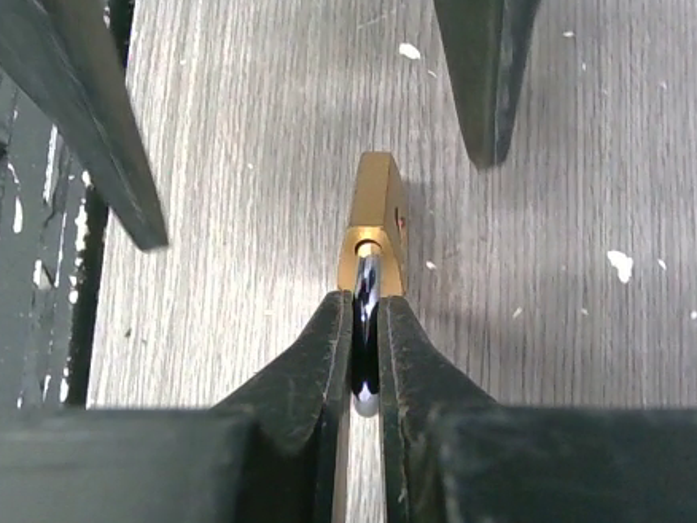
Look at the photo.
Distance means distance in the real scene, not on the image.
Going straight from the point at <537, 269> to the point at <264, 293> covers ninety-seven millimetres.
The z-distance from the camera to the point at <565, 248> is two hundred seven millimetres.
A string stretched from the point at <575, 0> to the point at <174, 393> would measure two hundred three millimetres.
Depth-wise, of the point at <264, 293> and the point at <681, 224>, the nearer is the point at <681, 224>.
From the point at <440, 323> to the point at <565, 248> it is forty-nine millimetres.
